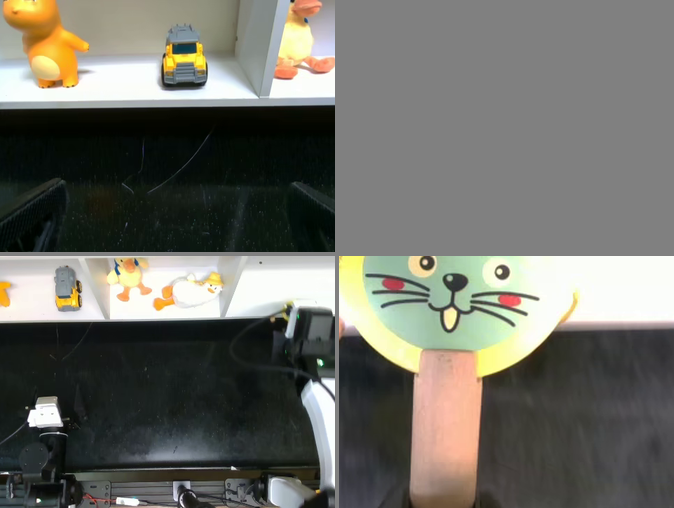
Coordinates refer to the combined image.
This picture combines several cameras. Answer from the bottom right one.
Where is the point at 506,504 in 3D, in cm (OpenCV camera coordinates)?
(-0.1, 8.3, 26.2)

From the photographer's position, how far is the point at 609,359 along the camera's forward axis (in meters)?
0.30

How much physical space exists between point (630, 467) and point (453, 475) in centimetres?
23.1

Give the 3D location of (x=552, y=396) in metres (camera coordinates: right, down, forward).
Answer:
(0.031, 0.010, 0.284)

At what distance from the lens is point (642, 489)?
290 mm

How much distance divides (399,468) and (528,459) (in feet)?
0.29

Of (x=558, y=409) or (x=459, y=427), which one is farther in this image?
(x=558, y=409)

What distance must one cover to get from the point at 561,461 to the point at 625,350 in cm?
9.8

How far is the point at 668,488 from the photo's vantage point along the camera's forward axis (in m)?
0.30

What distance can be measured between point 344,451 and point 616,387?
0.655 ft

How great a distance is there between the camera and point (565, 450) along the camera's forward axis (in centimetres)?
28.0

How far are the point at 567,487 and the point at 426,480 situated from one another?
0.20 m

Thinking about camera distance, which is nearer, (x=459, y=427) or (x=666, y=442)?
(x=459, y=427)

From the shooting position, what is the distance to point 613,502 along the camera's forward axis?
0.926 feet

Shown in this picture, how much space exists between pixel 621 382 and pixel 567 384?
0.139 ft

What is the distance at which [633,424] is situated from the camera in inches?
11.76

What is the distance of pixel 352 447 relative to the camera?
0.771 ft

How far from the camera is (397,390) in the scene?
9.67 inches

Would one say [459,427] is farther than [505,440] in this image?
No

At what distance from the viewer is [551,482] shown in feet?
0.90

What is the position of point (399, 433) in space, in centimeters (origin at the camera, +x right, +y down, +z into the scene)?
(-7.0, 3.3, 24.4)
